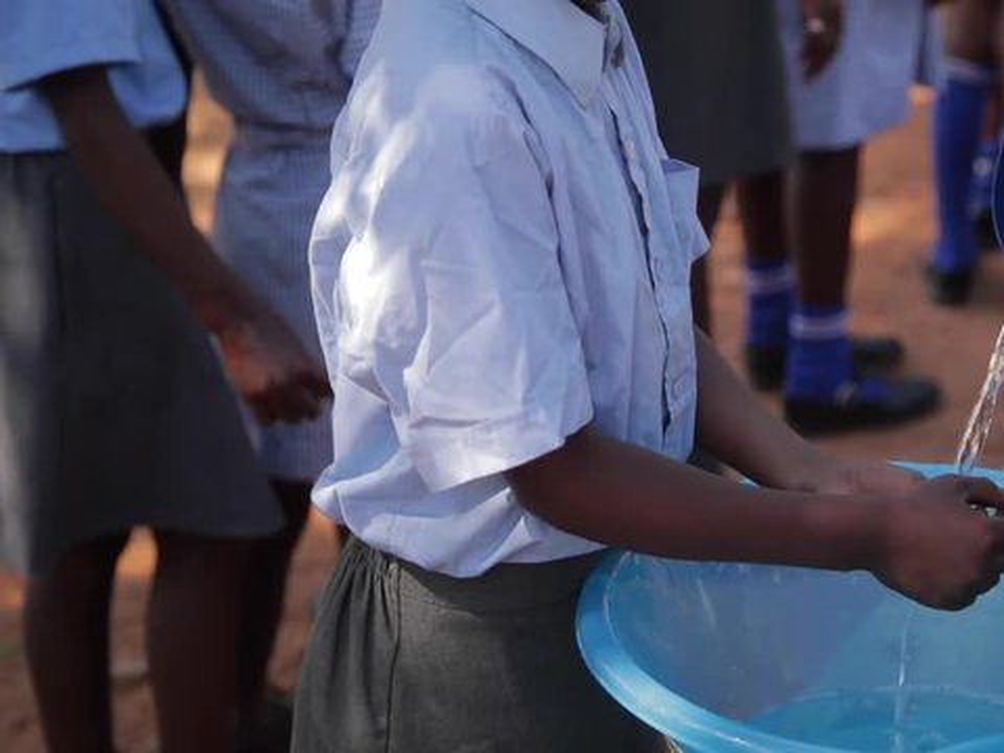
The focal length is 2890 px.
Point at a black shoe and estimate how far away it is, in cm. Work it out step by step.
Pixel: (862, 411)
Edges: (787, 419), (938, 396)
Span in the image = sqrt((938 - 787)**2 + (419 - 396)**2) = 153 px
Real span ~ 20.2 cm
Depth = focal length * real span / span in the image = 2890 * 20.2 / 153 = 381.6 cm
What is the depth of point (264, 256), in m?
2.50
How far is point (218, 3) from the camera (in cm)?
234.9
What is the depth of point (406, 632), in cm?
179.0
